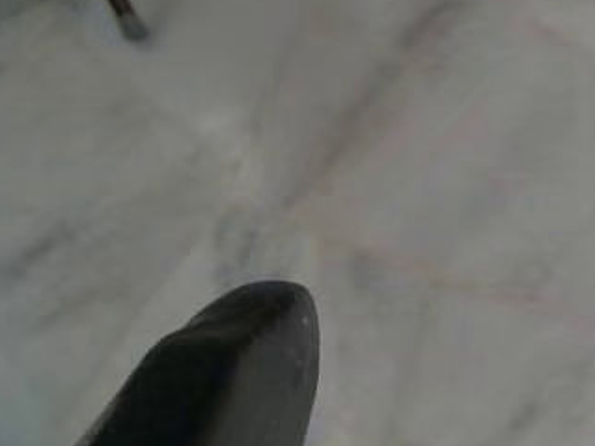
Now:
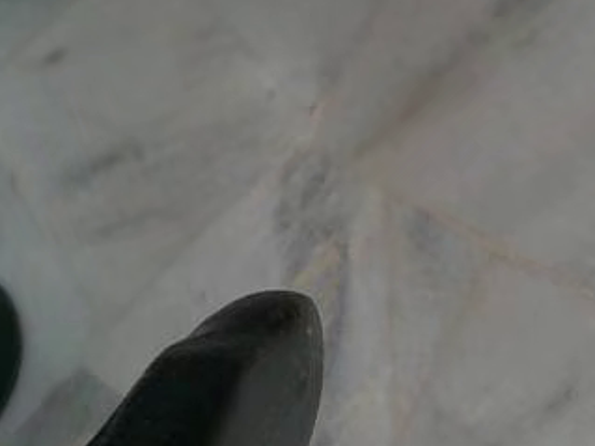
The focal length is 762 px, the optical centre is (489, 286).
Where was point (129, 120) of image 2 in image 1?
[56, 205]
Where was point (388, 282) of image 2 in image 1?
[338, 327]
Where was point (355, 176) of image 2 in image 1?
[289, 226]
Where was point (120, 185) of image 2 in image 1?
[56, 272]
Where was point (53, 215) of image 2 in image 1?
out of view
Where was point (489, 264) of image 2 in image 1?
[434, 292]
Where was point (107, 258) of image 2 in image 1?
[54, 347]
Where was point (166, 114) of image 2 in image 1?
[93, 194]
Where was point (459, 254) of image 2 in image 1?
[403, 288]
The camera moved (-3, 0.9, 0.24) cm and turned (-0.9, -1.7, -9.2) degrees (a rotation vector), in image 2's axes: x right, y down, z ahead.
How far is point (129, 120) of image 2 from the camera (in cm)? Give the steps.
Same point in image 1: (56, 205)
Lens distortion: small
Corrected for the turn = (56, 205) rotated by (0.9, 1.7, 9.2) degrees = (103, 129)
Disparity in x = 103 - 129 = -26 px
Pixels from centre = 103 - 489 = -386 px
Depth = (focal length * move right - pixels from centre * move ahead) / disparity = (762 * (-3) - (-386) * 0.24) / (-26) = (-2286 - (-92.64)) / (-26) = -2193.36 / (-26) = 84.4 cm
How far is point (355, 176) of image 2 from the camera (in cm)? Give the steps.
Same point in image 1: (289, 226)
Lens distortion: small
Corrected for the turn = (289, 226) rotated by (0.9, 1.7, 9.2) degrees = (326, 185)
Disparity in x = 326 - 355 = -29 px
Pixels from centre = 326 - 489 = -163 px
Depth = (focal length * move right - pixels from centre * move ahead) / disparity = (762 * (-3) - (-163) * 0.24) / (-29) = (-2286 - (-39.12)) / (-29) = -2246.88 / (-29) = 77.5 cm
